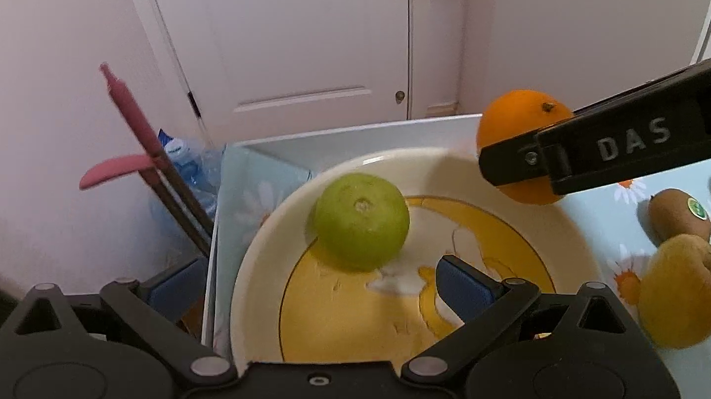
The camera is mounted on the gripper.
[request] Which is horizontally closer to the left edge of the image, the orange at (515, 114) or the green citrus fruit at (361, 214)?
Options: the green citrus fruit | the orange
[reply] the green citrus fruit
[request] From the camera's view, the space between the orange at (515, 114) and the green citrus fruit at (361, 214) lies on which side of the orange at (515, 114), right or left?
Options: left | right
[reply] left
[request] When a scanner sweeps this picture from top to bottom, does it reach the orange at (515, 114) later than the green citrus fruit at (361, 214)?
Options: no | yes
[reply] no
